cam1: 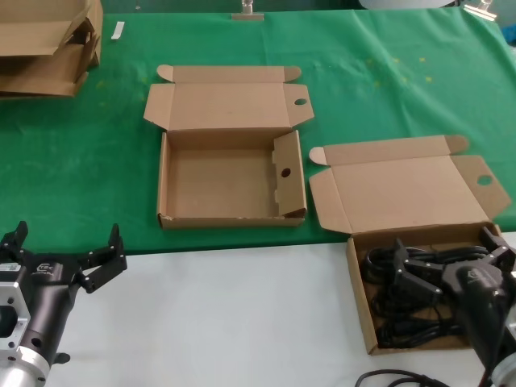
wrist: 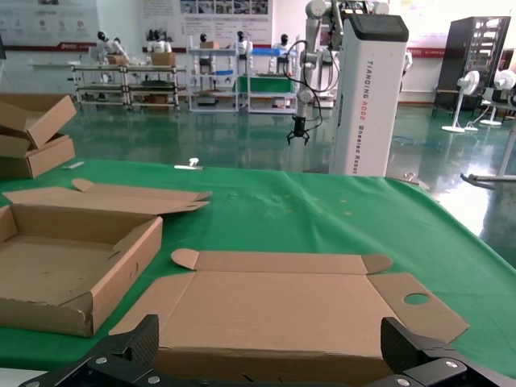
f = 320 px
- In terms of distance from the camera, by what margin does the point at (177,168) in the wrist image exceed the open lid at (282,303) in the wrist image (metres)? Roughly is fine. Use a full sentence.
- The extra depth of the point at (177,168) in the wrist image over the open lid at (282,303) in the wrist image is 0.5 m.
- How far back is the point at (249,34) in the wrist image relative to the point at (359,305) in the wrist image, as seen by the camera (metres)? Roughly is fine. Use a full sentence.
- The point at (249,34) in the wrist image is more remote from the camera than the point at (359,305) in the wrist image by 4.3 m.
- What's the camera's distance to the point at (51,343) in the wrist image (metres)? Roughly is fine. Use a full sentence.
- Seen from the camera, the point at (51,343) in the wrist image lies at a depth of 0.3 m.
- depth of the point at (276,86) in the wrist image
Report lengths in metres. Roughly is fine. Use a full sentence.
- The point at (276,86) in the wrist image sits 4.2 m from the camera.
